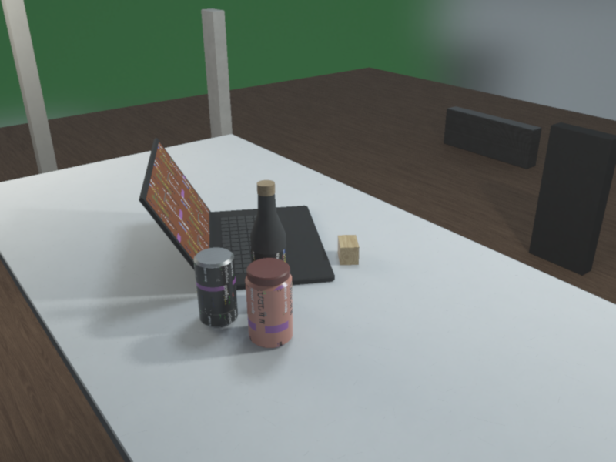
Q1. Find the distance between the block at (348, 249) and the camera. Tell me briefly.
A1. Along the camera's viewing axis, the block at (348, 249) is 1178mm out.

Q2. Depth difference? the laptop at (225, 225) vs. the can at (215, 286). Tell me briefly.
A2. The difference in camera distance, the laptop at (225, 225) minus the can at (215, 286), is 368mm.

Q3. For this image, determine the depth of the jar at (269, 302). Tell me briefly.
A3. Along the camera's viewing axis, the jar at (269, 302) is 907mm out.

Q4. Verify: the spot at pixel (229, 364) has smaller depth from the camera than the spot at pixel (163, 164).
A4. yes

